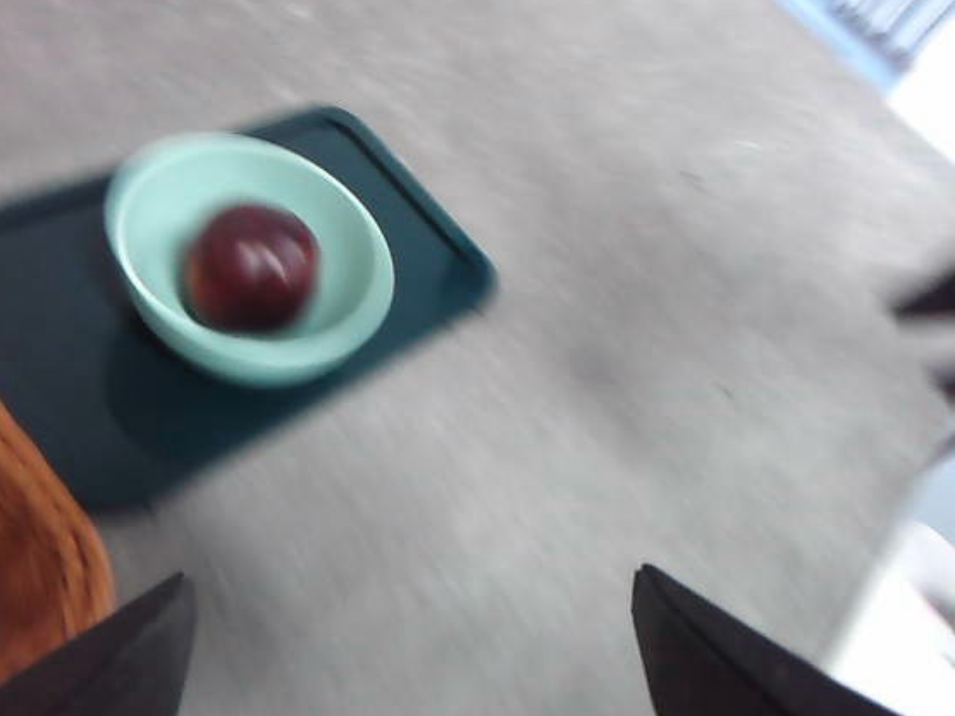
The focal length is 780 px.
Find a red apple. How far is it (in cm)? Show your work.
Position in the image: (250, 277)
Edges: (184, 268), (317, 268)
Size in the image = 317 - 184 = 133 px
Physical size ≈ 5.9 cm
Depth = focal length · physical size / size in the image = 780 · 5.9 / 133 = 34.6 cm
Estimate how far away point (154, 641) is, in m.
0.105
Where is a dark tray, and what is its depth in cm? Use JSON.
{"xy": [19, 277], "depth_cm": 36.0}
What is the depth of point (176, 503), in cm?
33.4
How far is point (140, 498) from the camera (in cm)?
32.4
